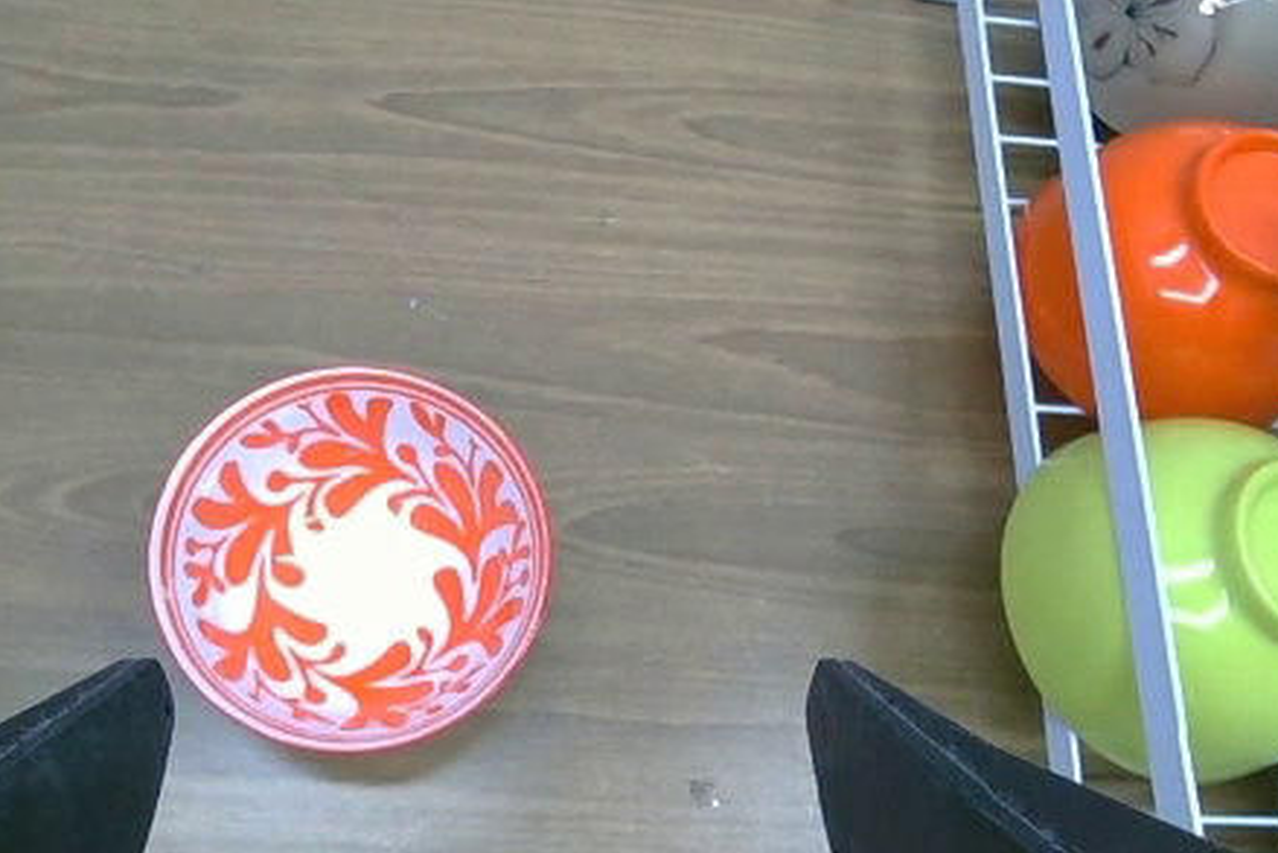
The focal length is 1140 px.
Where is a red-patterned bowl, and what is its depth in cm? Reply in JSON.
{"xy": [347, 528], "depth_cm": 37.1}
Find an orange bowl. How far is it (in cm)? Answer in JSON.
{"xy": [1229, 216], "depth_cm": 33.3}
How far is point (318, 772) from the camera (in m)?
0.363
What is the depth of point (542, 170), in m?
0.436
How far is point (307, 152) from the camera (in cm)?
42.9
